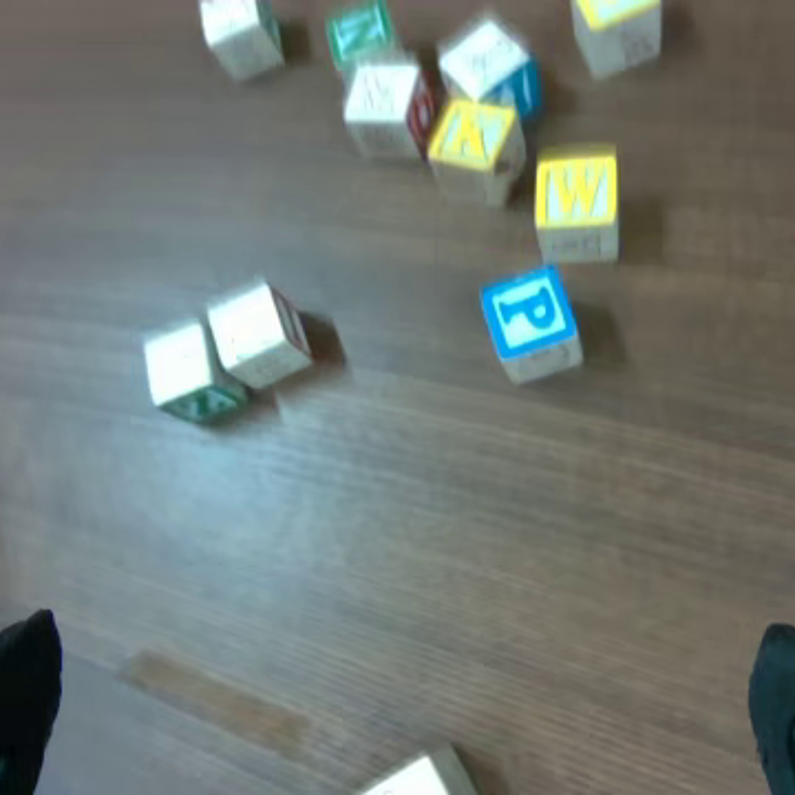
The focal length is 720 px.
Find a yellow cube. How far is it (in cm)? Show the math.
Pixel: (577, 173)
Endpoints: (537, 205), (617, 205)
Apparent size = 617 - 537 = 80 px
True size ≈ 2.9 cm
Distance = focal length · true size / apparent size = 720 · 2.9 / 80 = 26.1 cm
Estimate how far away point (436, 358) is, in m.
0.303
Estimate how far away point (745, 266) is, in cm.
27.4
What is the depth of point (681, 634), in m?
0.245
